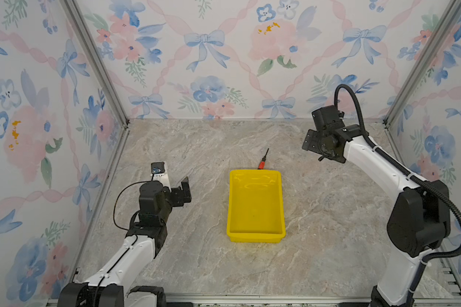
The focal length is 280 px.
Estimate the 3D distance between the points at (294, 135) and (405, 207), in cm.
70.6
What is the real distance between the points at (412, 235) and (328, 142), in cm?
27.2
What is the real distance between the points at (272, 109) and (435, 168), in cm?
64.2
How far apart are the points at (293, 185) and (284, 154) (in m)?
0.146
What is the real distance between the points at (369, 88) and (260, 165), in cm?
55.0
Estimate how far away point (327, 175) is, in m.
1.054
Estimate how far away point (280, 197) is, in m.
0.909
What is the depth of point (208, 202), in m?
0.981
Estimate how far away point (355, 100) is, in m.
0.669
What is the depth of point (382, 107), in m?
1.219
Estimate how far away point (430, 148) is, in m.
0.999
